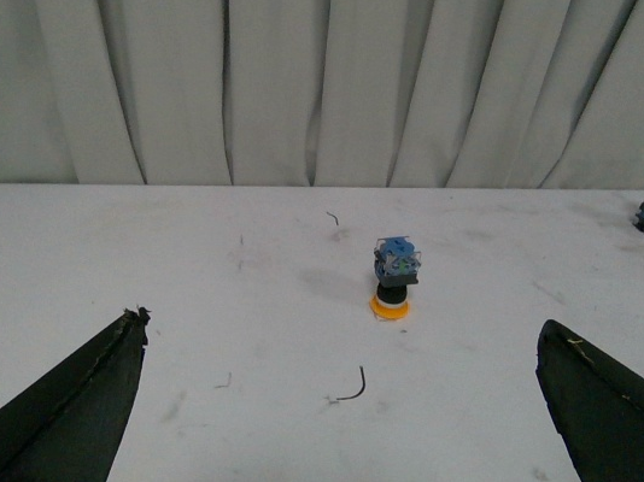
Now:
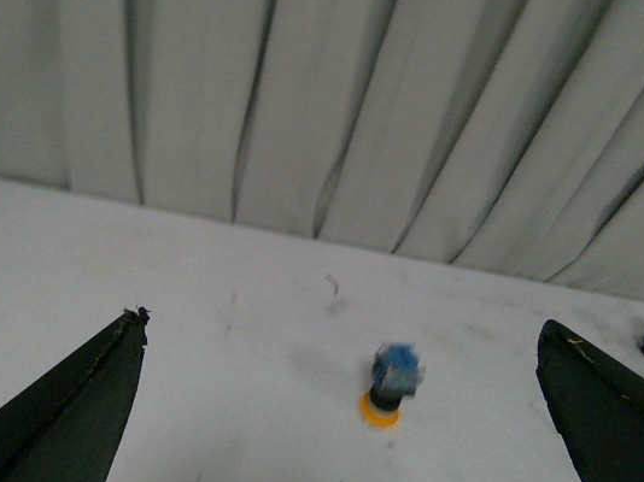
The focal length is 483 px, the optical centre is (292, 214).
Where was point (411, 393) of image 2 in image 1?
[414, 279]
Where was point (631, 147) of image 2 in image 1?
[584, 33]
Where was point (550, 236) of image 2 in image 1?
[530, 138]
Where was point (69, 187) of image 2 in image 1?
[76, 178]
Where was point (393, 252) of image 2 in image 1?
[388, 184]
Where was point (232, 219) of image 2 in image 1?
[231, 181]
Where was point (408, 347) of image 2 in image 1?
[403, 237]
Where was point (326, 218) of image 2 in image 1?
[317, 162]
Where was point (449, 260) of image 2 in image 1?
[442, 183]
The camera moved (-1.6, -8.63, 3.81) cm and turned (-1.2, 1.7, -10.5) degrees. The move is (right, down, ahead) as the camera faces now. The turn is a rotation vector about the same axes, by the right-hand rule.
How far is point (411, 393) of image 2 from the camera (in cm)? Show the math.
Match in image 1: (414, 279)
Lens distortion: small
Without the rotation = (414, 279) rotated by (1.2, -1.7, 10.5) degrees = (386, 288)
Disparity in y = 288 − 393 = -105 px
Pixels from centre = 288 − 214 = 74 px
Depth = (focal length × move down − pixels from centre × move ahead) ÷ disparity = (483 × (-8.63) − 74 × 3.81) ÷ (-105) = (-4168.29 − 281.94) ÷ (-105) = -4450.23 ÷ (-105) = 42.4 cm
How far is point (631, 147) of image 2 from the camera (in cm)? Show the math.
Match in image 1: (584, 33)
Lens distortion: small
Without the rotation = (584, 33) rotated by (1.2, -1.7, 10.5) degrees = (595, 79)
Disparity in y = 79 − 147 = -68 px
Pixels from centre = 79 − 214 = -135 px
Depth = (focal length × move down − pixels from centre × move ahead) ÷ disparity = (483 × (-8.63) − (-135) × 3.81) ÷ (-68) = (-4168.29 − (-514.35)) ÷ (-68) = -3653.94 ÷ (-68) = 53.7 cm
